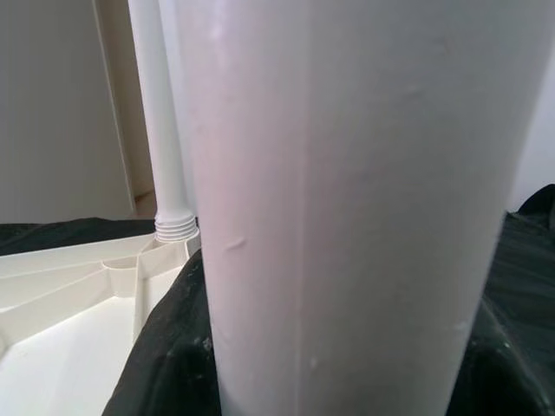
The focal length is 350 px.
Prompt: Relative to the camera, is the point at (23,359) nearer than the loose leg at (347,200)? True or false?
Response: False.

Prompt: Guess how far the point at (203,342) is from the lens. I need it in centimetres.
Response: Roughly 5.7 centimetres.

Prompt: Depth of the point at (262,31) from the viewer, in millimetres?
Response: Roughly 44 millimetres.

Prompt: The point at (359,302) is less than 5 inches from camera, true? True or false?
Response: True.

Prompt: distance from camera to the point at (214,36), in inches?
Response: Roughly 1.9 inches.

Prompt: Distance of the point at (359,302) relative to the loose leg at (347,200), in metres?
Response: Roughly 0.017 metres.

